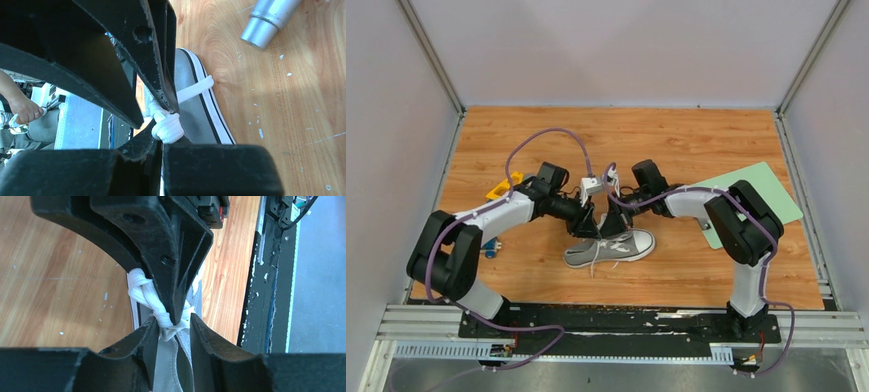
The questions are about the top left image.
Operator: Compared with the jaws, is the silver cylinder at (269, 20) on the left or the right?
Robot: right
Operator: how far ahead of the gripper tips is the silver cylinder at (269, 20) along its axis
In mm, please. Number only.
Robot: 58
